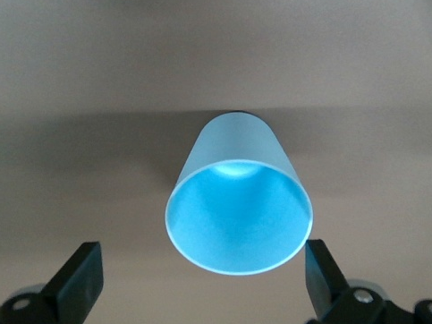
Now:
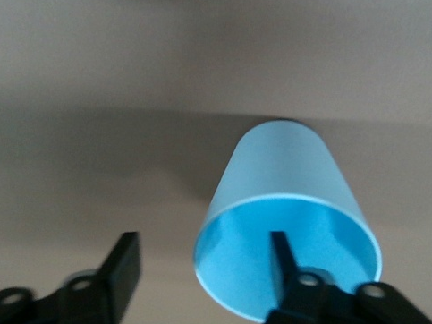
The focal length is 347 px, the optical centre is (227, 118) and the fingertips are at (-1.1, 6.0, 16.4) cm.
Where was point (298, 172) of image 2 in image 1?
[243, 145]
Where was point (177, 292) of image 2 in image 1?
[159, 285]
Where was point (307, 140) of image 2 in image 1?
[254, 124]
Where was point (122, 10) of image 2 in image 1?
[92, 29]
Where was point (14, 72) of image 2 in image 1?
out of view
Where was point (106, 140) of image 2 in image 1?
[84, 144]
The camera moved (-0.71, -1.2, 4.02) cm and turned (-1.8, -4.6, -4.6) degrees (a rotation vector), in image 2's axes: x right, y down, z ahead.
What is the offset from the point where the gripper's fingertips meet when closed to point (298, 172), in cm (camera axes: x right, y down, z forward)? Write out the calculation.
Same point in image 1: (243, 145)
Lens distortion: small
Corrected for the turn = (243, 145) rotated by (1.8, 4.6, 4.6) degrees = (269, 137)
Disparity in y = 137 − 172 = -35 px
Pixels from centre = 137 − 118 = 19 px
Depth = (focal length × move down − pixels from centre × move ahead) ÷ disparity = (347 × (-1.2) − 19 × 4.02) ÷ (-35) = (-416.4 − 76.38) ÷ (-35) = -492.78 ÷ (-35) = 14.1 cm
Right of the camera = (x − centre x) × depth ÷ focal length = (298 − 227) × 14.1 ÷ 347 = 2.9 cm
Down from the camera = (y − centre y) × depth ÷ focal length = (172 − 118) × 14.1 ÷ 347 = 2.2 cm
From the fingertips = (right, down, depth) − fingertips = (2.9, 2.2, 14.1) − (-1.1, 6.0, 16.4) = (4.0, -3.8, -2.3) cm
Between the fingers? no
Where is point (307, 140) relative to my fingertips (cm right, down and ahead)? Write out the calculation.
Same point in image 1: (254, 124)
Lens distortion: small
Corrected for the turn = (254, 124) rotated by (1.8, 4.6, 4.6) degrees = (282, 116)
Disparity in x = 282 − 307 = -25 px
Pixels from centre = 282 − 227 = 55 px
Depth = (focal length × move right − pixels from centre × move ahead) ÷ disparity = (347 × (-0.71) − 55 × 4.02) ÷ (-25) = (-246.37 − 221.1) ÷ (-25) = -467.47 ÷ (-25) = 18.7 cm
Right of the camera = (x − centre x) × depth ÷ focal length = (307 − 227) × 18.7 ÷ 347 = 4.3 cm
Down from the camera = (y − centre y) × depth ÷ focal length = (140 − 118) × 18.7 ÷ 347 = 1.2 cm
From the fingertips = (right, down, depth) − fingertips = (4.3, 1.2, 18.7) − (-1.1, 6.0, 16.4) = (5.4, -4.8, 2.3) cm
Between the fingers? no
